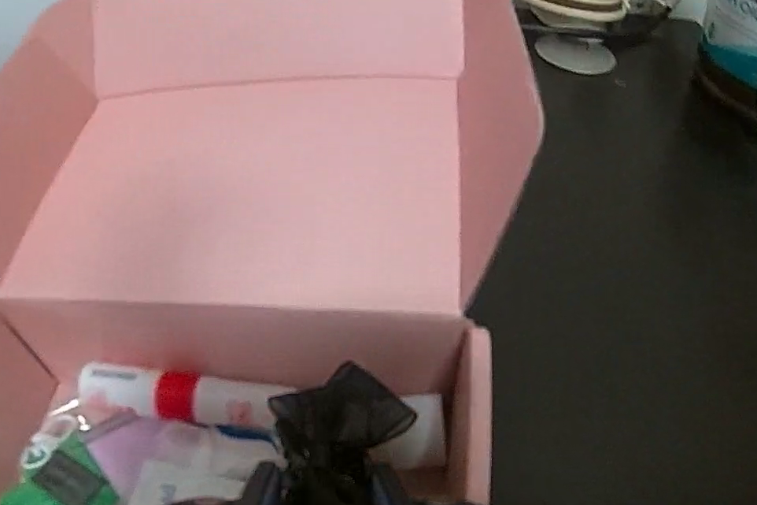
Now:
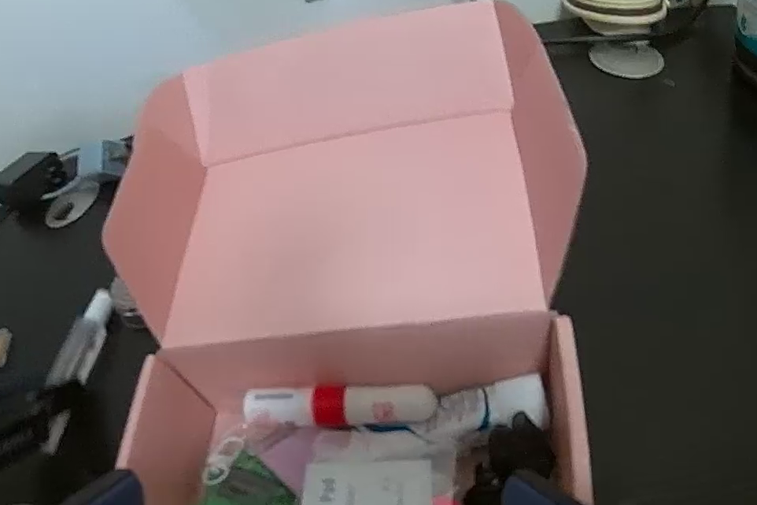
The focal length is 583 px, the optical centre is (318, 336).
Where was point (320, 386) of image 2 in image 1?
[171, 371]
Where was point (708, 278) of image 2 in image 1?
[649, 294]
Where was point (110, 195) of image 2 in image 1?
out of view
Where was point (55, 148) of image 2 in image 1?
out of view
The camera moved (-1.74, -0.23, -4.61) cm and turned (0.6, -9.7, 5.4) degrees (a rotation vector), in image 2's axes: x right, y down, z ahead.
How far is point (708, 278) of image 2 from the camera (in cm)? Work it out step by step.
Same point in image 1: (649, 294)
Lens distortion: too large to triangulate
Depth by eye ≈ 24.6 cm
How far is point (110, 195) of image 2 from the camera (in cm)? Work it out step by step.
Same point in image 1: out of view, so can't triangulate
Depth by eye ≈ 46.4 cm
